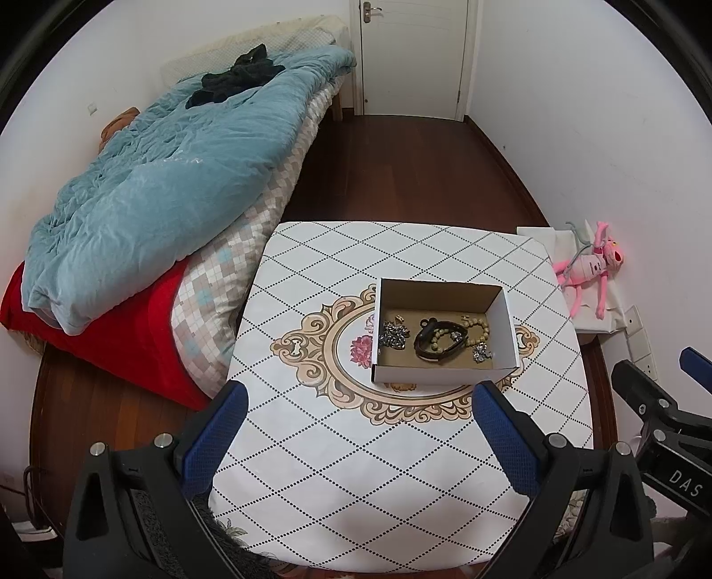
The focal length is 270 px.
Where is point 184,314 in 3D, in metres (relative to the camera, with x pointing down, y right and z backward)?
(0.018, -0.273, -0.366)

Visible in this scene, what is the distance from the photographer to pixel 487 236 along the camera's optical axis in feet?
1.566

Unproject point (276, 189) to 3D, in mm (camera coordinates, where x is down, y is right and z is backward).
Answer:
(-264, -191, -582)

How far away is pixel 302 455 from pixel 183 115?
141.2 centimetres

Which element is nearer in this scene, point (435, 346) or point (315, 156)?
point (435, 346)

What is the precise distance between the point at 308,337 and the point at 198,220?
0.268 m

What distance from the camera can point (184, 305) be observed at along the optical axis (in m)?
0.371

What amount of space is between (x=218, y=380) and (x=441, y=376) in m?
0.340

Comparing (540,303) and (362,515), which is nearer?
(362,515)

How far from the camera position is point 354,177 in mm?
1324

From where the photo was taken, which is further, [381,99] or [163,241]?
[381,99]

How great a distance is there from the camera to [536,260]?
44.6 centimetres

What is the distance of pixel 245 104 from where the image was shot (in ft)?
2.294

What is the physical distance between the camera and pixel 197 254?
42.6 centimetres

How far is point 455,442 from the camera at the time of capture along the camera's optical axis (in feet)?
0.965

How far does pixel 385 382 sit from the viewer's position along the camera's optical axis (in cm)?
34.1

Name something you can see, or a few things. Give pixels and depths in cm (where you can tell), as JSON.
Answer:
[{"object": "beaded bracelet", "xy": [478, 327]}, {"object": "tabletop", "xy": [337, 489], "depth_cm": 27.0}]

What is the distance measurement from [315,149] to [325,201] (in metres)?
0.584
